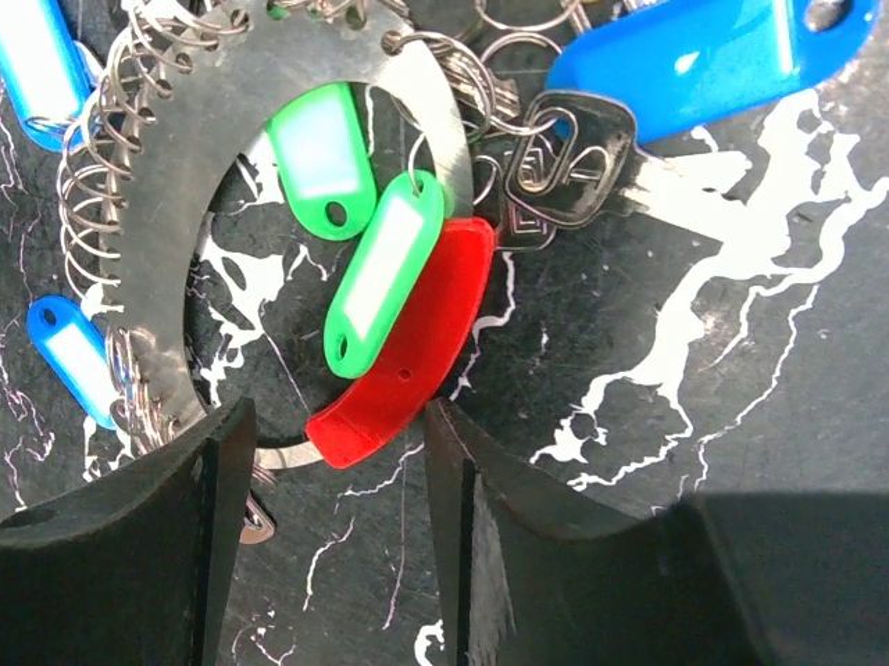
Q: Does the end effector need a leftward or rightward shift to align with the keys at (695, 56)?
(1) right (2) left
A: (1) right
